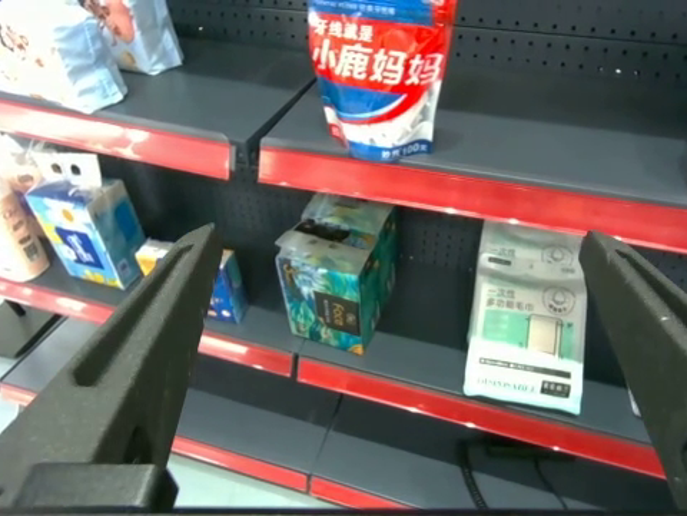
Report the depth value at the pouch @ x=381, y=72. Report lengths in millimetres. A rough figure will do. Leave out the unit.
437

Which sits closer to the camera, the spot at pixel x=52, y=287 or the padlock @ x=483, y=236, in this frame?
Can't see any padlock

